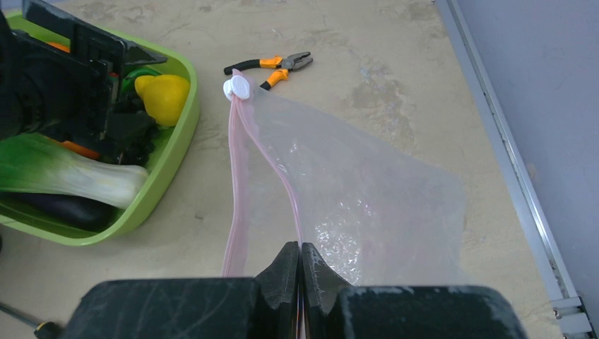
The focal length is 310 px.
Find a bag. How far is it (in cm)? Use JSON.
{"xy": [331, 191], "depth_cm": 42.7}
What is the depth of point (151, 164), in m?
0.448
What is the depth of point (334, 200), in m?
0.423
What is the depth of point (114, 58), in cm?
28.3
